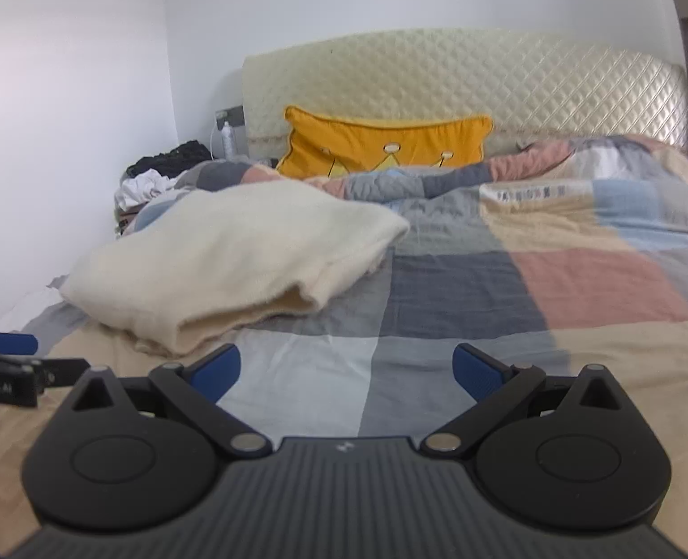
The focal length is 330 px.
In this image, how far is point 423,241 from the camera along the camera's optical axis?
45.8 cm

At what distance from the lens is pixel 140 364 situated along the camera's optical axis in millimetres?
267

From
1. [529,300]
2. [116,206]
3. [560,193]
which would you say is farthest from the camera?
[116,206]

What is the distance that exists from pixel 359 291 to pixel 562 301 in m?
0.21

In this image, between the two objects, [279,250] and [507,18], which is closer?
[279,250]

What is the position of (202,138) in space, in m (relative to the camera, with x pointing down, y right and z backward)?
(-0.599, -0.606, -1.240)

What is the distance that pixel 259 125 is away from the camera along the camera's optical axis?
1.03 m

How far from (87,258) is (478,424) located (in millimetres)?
416

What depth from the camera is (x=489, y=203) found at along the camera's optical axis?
0.54 metres

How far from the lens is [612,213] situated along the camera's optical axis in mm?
438

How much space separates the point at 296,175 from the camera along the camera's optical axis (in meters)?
0.86

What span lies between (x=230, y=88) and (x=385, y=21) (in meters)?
0.65

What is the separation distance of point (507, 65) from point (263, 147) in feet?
2.76

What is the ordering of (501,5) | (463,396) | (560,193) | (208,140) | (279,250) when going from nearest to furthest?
(463,396), (279,250), (560,193), (501,5), (208,140)

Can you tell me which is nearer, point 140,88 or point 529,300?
point 529,300

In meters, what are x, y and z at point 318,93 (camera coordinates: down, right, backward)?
(-0.589, -0.083, -0.938)

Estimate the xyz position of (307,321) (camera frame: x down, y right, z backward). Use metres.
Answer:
(0.039, -0.034, -0.306)

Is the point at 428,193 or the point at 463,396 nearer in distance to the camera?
the point at 463,396

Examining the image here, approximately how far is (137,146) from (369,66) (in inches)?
36.25

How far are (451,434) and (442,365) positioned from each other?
0.19m

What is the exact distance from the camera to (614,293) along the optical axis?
27.8cm

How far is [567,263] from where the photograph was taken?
35.0cm

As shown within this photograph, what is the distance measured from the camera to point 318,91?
93.5cm
